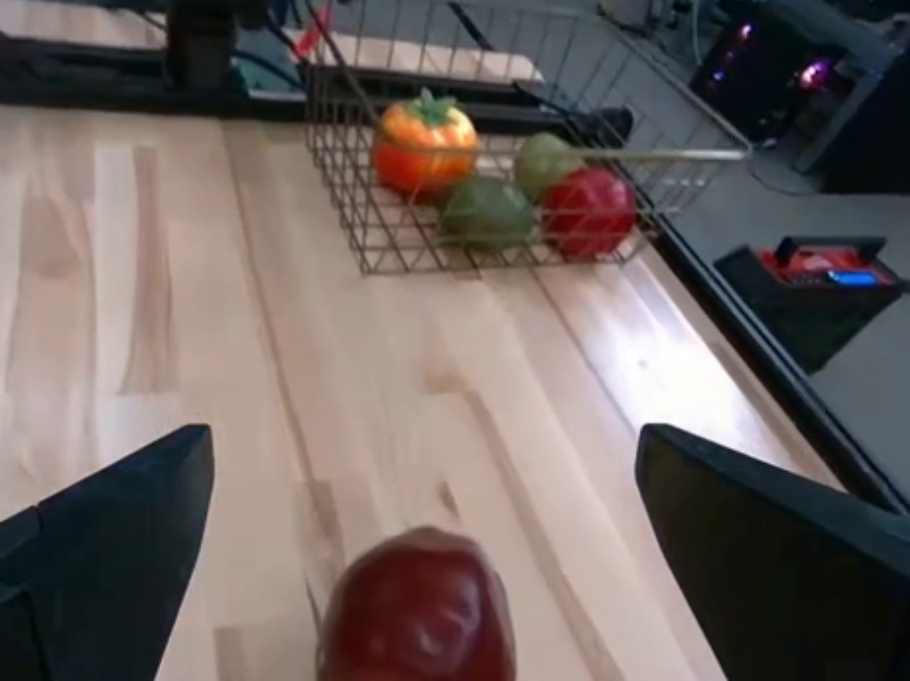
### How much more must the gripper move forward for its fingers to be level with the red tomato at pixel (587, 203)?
399 mm.

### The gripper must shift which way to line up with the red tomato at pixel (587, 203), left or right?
Right.

